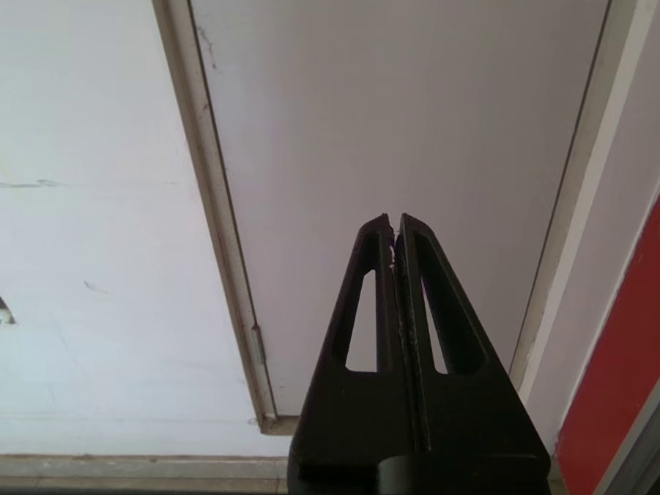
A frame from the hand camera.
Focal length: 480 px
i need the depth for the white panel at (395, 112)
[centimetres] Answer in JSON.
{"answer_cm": 66.2}
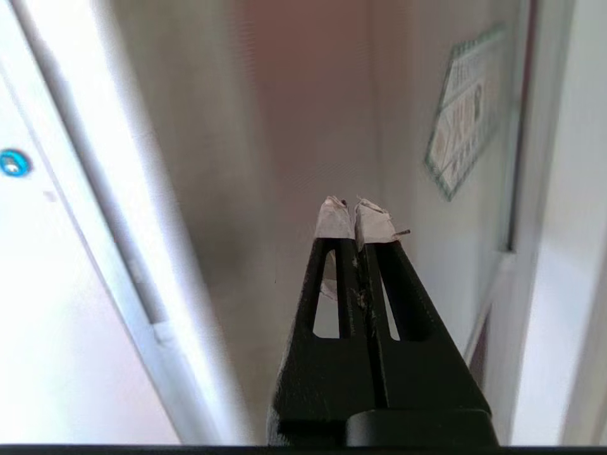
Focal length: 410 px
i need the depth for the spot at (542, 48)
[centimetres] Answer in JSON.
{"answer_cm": 52.5}
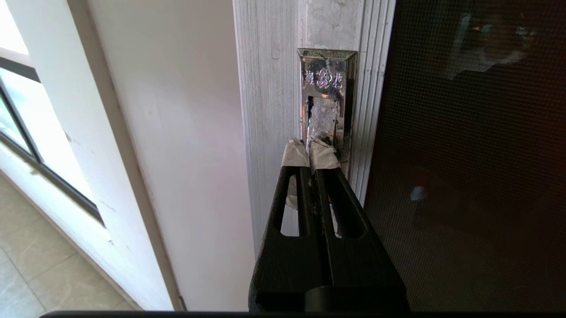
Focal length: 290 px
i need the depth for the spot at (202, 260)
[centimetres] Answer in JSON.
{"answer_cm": 76.8}
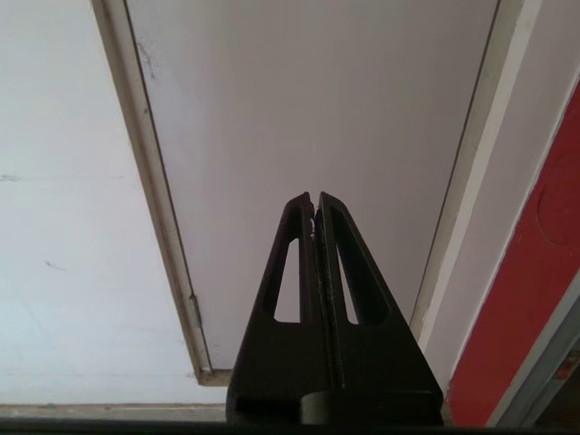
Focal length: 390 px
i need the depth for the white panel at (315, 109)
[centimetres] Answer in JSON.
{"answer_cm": 63.5}
